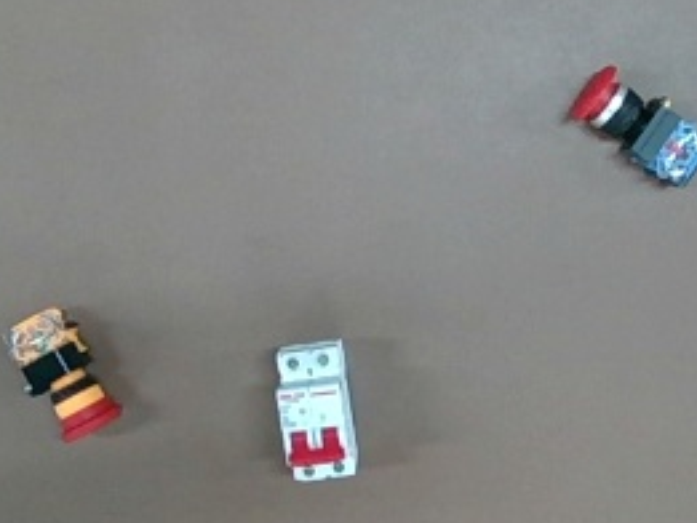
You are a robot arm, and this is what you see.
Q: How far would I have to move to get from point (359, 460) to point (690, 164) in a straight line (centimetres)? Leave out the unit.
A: 26.7
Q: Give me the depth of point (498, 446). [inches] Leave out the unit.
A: 25.0
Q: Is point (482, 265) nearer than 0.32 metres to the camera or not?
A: no
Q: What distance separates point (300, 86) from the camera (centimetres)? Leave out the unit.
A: 62.1
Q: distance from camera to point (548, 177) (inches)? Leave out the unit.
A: 24.3
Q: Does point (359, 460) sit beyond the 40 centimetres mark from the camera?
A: yes
